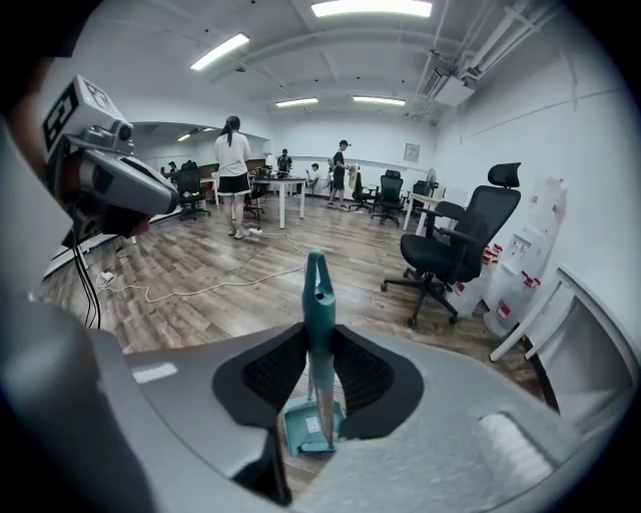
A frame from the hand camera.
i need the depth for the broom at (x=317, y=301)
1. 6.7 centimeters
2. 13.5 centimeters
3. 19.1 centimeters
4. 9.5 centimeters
4. 9.5 centimeters
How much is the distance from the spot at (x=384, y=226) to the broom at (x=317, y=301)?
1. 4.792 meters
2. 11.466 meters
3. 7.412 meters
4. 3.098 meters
4. 3.098 meters
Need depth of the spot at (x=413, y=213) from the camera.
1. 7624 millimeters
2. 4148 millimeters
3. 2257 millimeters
2. 4148 millimeters
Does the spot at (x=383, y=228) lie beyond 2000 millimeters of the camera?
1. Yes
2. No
1. Yes
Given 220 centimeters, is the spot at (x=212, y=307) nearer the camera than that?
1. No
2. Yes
2. Yes
